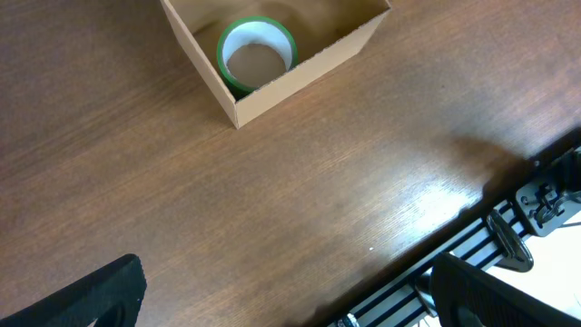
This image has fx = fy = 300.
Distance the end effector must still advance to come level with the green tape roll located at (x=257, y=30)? 0.311 m.
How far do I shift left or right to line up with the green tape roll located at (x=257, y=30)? 0.040 m left.
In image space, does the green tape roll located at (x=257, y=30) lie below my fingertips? No.
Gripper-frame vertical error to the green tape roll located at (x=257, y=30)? 0.061 m up.
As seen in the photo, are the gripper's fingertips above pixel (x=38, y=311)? Yes.
